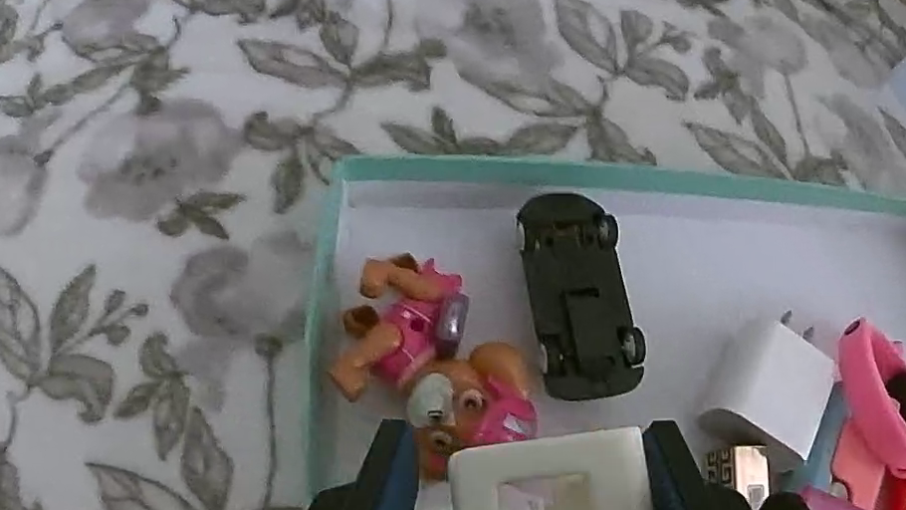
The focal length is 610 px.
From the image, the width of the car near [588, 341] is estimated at 0.034m.
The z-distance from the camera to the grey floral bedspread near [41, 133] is 0.218m.
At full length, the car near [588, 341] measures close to 0.075m.
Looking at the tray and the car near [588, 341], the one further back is the tray.
